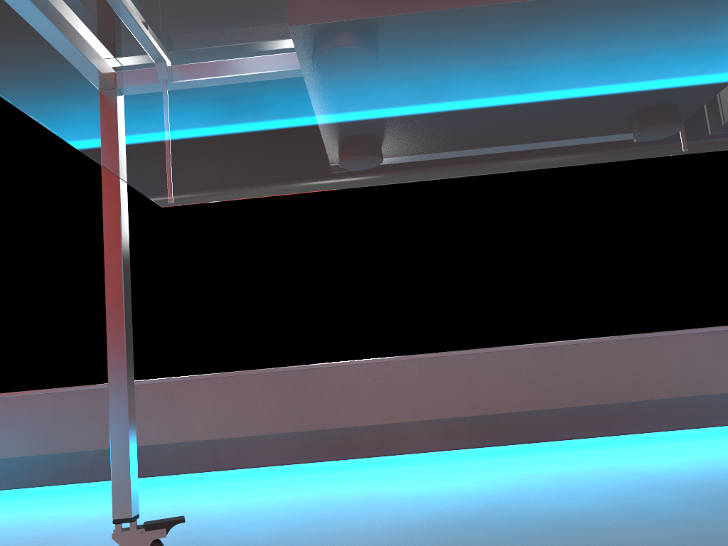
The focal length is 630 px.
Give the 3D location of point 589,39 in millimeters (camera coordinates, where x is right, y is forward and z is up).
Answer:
(179, 501, 185)

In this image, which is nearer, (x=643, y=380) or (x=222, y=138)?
(x=222, y=138)

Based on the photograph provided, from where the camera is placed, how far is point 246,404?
58.9 inches

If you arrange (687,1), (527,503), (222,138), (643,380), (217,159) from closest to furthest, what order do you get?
(687,1) < (222,138) < (217,159) < (527,503) < (643,380)

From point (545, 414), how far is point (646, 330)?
0.83 meters

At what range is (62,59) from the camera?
0.46 m

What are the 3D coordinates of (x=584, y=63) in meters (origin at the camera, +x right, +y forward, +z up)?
(0.19, 0.54, 0.18)

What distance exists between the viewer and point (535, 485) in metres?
1.12

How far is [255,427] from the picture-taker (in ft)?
4.88

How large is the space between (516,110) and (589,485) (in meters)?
0.73

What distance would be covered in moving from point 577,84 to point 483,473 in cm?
91

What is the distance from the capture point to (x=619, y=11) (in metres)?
0.46

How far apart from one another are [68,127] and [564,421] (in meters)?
1.44

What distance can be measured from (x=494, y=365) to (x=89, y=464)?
110 cm

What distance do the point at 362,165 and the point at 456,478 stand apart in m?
0.76

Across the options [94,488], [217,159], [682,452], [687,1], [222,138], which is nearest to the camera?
[687,1]

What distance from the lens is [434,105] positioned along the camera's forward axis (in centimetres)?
60

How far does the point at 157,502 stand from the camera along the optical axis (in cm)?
130

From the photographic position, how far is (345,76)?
1.73 ft

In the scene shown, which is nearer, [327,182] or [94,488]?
[327,182]

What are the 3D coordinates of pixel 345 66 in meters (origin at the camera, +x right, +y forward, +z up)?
(-0.01, 0.51, 0.17)

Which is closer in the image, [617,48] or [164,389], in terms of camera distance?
[617,48]

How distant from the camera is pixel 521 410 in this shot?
147 cm
